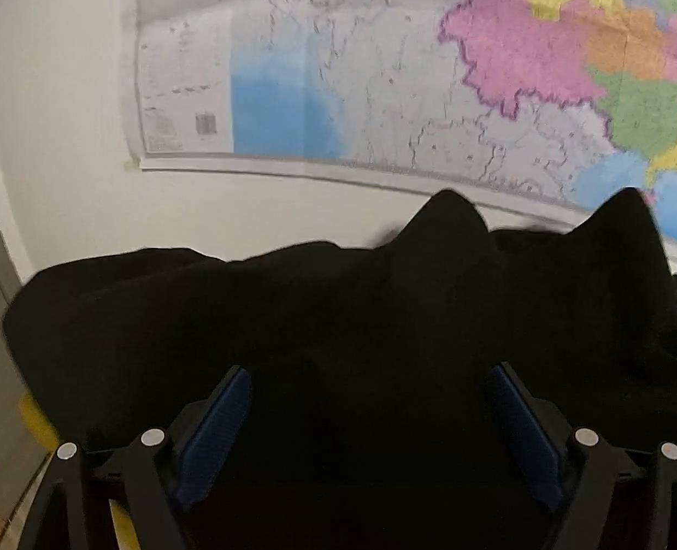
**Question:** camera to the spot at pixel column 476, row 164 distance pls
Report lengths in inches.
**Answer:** 9.0 inches

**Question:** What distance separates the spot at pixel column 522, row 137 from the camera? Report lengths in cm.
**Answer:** 20.4 centimeters

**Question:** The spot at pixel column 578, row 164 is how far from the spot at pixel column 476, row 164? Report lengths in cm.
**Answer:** 8.2 centimeters

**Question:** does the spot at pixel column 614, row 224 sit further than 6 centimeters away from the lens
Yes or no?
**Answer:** yes

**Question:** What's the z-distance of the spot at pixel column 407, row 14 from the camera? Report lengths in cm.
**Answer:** 18.1 centimeters

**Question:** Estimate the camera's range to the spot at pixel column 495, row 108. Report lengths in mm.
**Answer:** 200 millimeters

